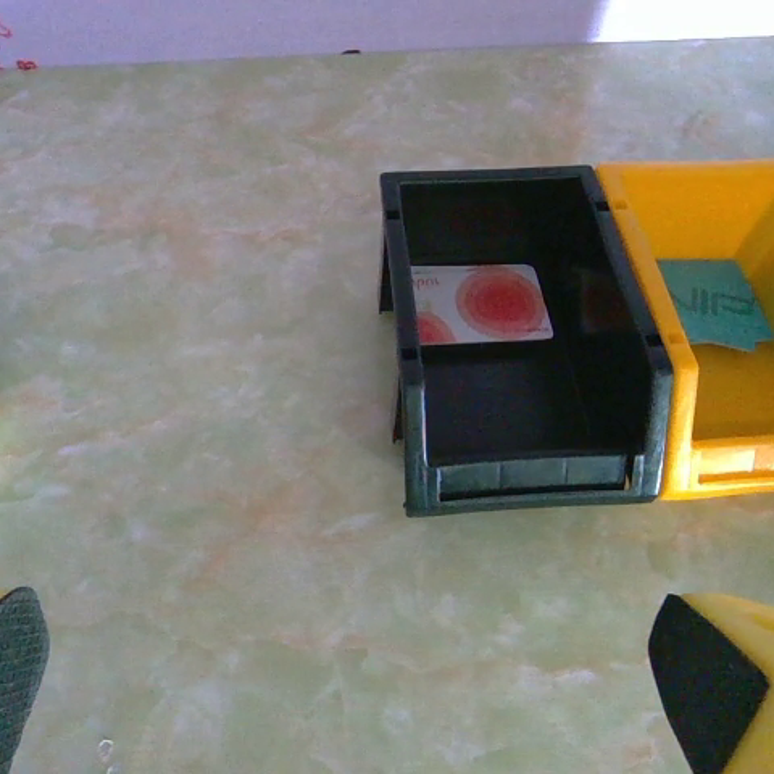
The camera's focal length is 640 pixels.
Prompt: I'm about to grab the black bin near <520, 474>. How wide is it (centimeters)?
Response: 11.9 centimeters.

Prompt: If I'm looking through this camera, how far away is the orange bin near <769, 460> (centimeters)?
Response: 29.5 centimeters.

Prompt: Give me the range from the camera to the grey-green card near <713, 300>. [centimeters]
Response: 38.1 centimeters.

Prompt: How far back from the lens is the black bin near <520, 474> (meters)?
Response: 0.293 meters.

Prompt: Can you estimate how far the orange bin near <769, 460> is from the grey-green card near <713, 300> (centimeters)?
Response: 12.4 centimeters.

